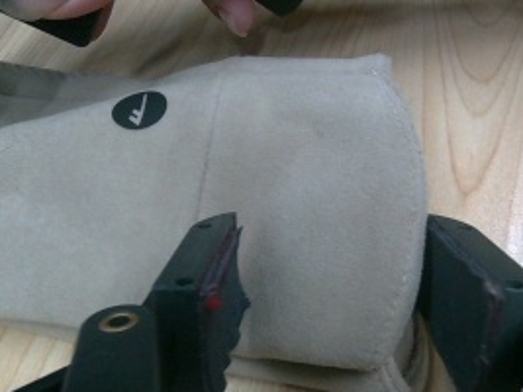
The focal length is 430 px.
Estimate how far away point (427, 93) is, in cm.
14.4
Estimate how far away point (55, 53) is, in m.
0.190
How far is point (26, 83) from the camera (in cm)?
15.6
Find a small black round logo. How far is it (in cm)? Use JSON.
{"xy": [138, 112], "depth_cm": 10.4}
